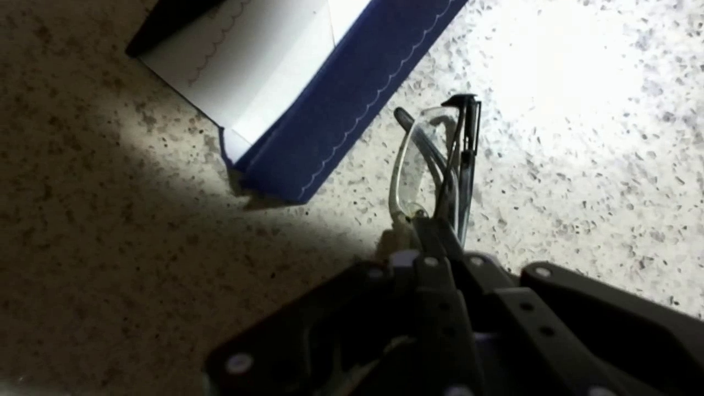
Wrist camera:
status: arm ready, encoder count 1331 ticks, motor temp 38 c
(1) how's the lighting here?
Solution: uneven, with bright glare upper right and dark shadows
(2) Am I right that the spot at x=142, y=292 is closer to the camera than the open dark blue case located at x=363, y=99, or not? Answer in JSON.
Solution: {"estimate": false}
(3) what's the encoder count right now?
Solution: the encoder count is 1331 ticks.
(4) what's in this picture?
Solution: a robot gripper is at a pair of folded glasses on a speckled surface, next to an open dark blue case with a pale inside.
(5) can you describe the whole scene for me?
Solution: a black gripper reaches in from the bottom of the view toward a pair of glasses with clear lenses and dark arms. above and to the left is an open dark blue case or box with a whitish interior and a wavy line along its edge. everything sits on a pale speckled surface, with a bright patch at the upper right and shadow on the left.
